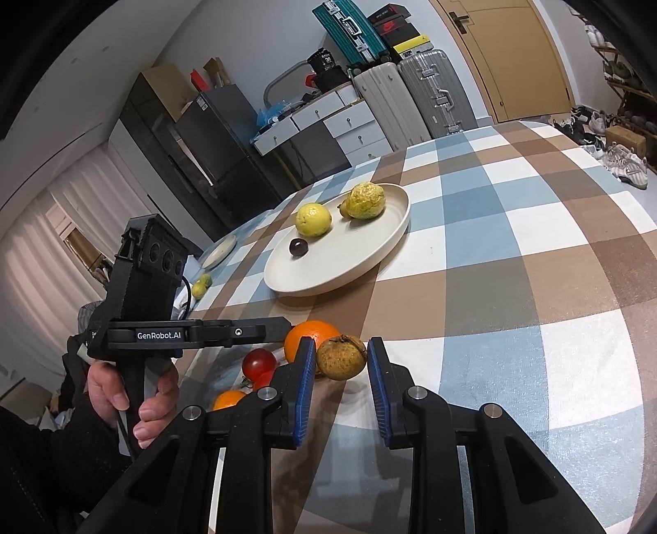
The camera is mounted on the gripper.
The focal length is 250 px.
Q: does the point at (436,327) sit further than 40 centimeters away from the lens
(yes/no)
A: no
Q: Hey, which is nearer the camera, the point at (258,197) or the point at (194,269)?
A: the point at (194,269)
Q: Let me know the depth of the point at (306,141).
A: about 213.3 centimeters
